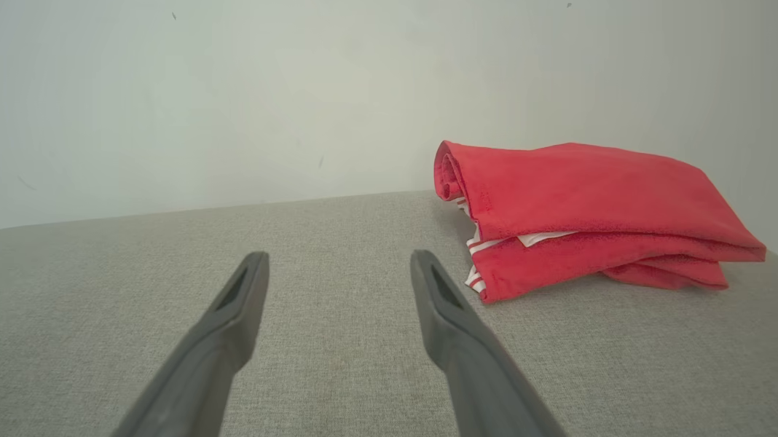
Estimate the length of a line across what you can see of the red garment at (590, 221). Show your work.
True span ~ 18.1 cm
Edges: (475, 221), (740, 221)
Span in pixels = 740 - 475 = 265 px
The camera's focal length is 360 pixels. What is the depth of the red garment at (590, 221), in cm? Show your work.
Depth = focal length * true span / span in pixels = 360 * 18.1 / 265 = 24.6 cm
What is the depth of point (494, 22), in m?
0.431
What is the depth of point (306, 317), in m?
0.234
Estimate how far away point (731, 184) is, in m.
0.487
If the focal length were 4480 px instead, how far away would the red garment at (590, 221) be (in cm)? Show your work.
Depth = focal length * true span / span in pixels = 4480 * 18.1 / 265 = 306.0 cm
